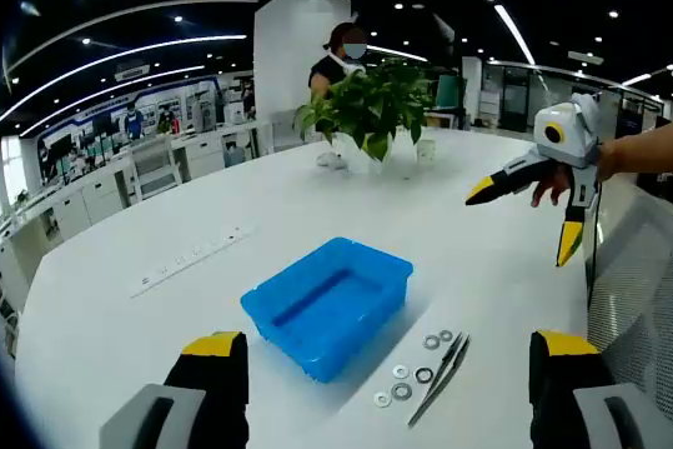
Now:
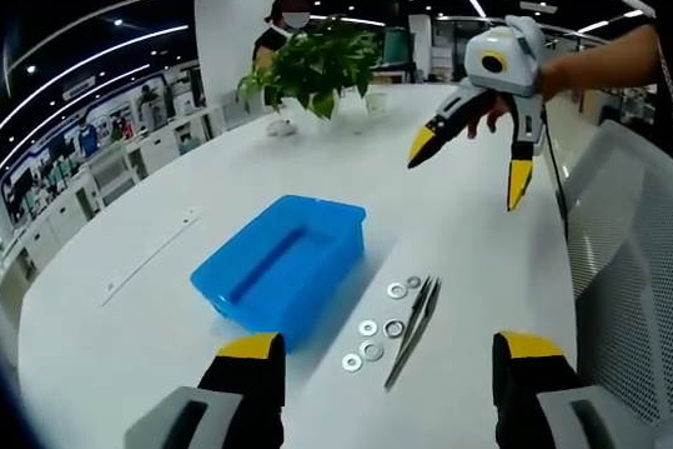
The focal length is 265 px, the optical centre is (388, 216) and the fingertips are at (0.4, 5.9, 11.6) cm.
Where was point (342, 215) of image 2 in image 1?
[391, 267]
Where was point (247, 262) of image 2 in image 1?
[295, 293]
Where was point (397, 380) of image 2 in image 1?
[420, 419]
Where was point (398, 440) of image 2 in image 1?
out of view
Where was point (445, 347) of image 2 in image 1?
[467, 395]
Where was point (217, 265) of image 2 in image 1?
[267, 293]
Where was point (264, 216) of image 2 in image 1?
[315, 254]
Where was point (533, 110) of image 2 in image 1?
[588, 180]
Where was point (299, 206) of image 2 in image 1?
[348, 250]
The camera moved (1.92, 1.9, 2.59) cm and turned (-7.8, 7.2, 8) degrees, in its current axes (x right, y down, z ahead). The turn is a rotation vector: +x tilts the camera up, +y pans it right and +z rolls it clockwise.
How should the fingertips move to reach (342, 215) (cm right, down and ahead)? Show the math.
Match in image 1: (391, 267)
Lens distortion: small
Corrected for the turn = (391, 267) rotated by (7.8, -7.2, -8) degrees = (362, 232)
Shift in x = 362 − 342 = 20 px
Pixels from centre = 362 − 388 = -26 px
Depth = (focal length × move right − pixels from centre × move ahead) ÷ shift = (265 × 1.92 − (-26) × 2.59) ÷ 20 = (508.8 − (-67.34)) ÷ 20 = 576.14 ÷ 20 = 28.8 cm
Right of the camera = (x − centre x) × depth ÷ focal length = (342 − 388) × 28.8 ÷ 265 = -5.0 cm
Down from the camera = (y − centre y) × depth ÷ focal length = (215 − 216) × 28.8 ÷ 265 = -0.1 cm
From the fingertips = (right, down, depth) − fingertips = (-5.0, -0.1, 28.8) − (0.4, 5.9, 11.6) = (-5.4, -6.0, 17.2) cm
Between the fingers? no
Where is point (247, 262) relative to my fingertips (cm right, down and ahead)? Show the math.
Match in image 1: (295, 293)
Lens distortion: too large to triangulate
Depth ≈ 26.8 cm
Right of the camera ≈ -16.0 cm
Down from the camera ≈ 5.2 cm
From the fingertips = (right, down, depth) − fingertips = (-16.0, 5.2, 26.8) − (0.4, 5.9, 11.6) = (-16.4, -0.7, 15.2) cm
Between the fingers? no
